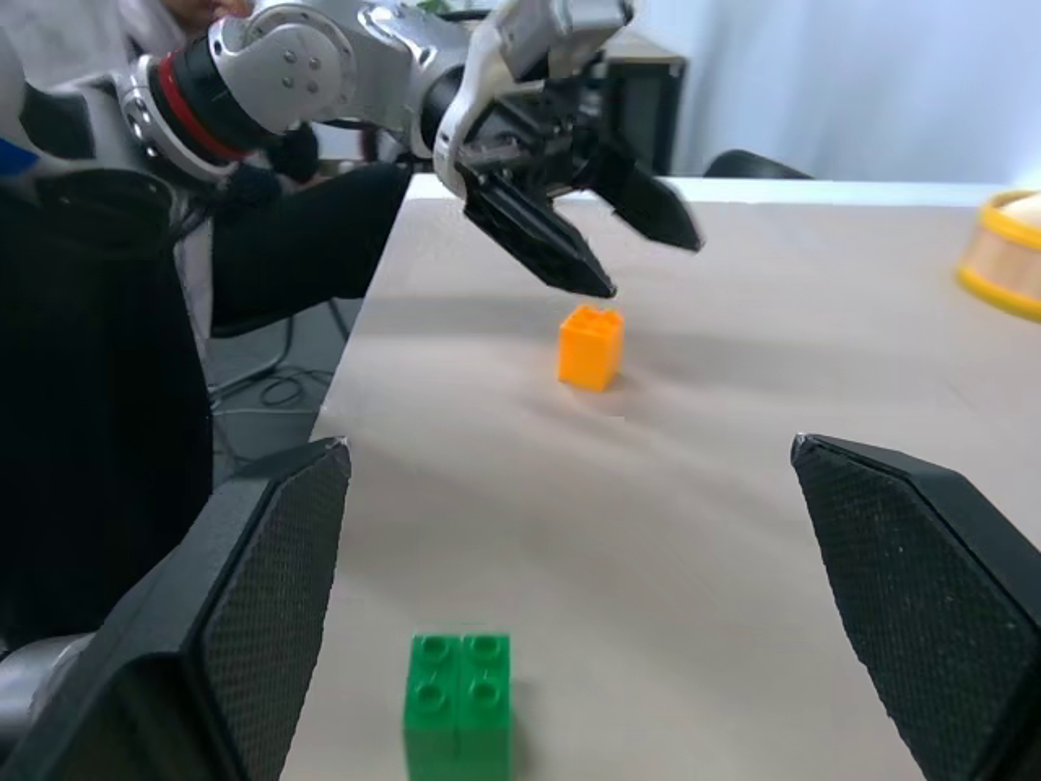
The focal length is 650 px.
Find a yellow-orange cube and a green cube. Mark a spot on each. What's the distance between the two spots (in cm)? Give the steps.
Yellow-orange cube: pixel (589, 347), depth ≈ 35.7 cm
Green cube: pixel (449, 698), depth ≈ 17.3 cm
Difference in the image plane ≈ 12.2 cm
Depth difference = 35.7 − 17.3 = 18.4 cm
Straight-line distance = √(difference in the image plane² + depth difference²) = √(12.2² + 18.4²) = 22.1 cm
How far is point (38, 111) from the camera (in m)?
0.286
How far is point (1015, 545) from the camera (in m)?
0.065
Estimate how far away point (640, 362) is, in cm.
39.8
